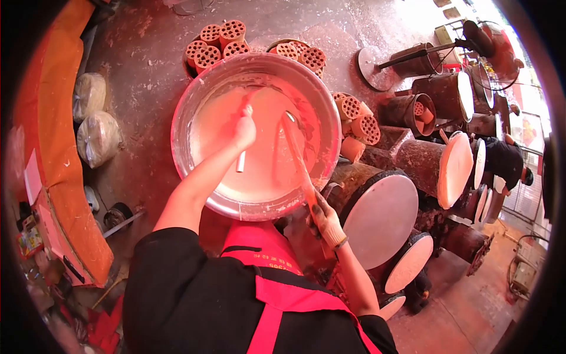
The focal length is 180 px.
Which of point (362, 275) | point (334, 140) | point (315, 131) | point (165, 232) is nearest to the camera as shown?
point (165, 232)

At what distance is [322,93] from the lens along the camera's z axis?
513mm

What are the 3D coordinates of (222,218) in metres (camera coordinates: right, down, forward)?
(-0.416, 0.287, 1.235)

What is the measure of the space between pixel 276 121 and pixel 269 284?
1.741 feet

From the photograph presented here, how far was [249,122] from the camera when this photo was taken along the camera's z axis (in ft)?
1.601

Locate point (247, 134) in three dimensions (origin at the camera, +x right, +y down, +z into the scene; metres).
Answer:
(-0.085, -0.115, 0.452)

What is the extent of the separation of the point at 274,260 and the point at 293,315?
0.258 meters

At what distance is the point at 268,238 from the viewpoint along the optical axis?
0.562 meters

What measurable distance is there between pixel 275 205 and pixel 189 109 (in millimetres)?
423

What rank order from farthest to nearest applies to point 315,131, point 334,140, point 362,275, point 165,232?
point 315,131, point 334,140, point 362,275, point 165,232

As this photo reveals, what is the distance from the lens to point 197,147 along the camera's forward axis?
0.585 m

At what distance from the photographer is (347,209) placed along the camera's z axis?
20.17 inches

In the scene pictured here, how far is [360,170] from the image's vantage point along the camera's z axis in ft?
2.097

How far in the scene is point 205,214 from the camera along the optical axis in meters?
1.182

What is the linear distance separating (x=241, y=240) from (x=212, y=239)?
898mm

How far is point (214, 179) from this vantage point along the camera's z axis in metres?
0.349

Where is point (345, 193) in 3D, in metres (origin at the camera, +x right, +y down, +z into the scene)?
(0.221, 0.051, 0.591)

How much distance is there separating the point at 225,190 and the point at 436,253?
2.522 meters

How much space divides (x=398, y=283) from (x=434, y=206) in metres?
1.282

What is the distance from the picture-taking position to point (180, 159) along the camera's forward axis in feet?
1.609

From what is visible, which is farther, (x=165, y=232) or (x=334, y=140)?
(x=334, y=140)
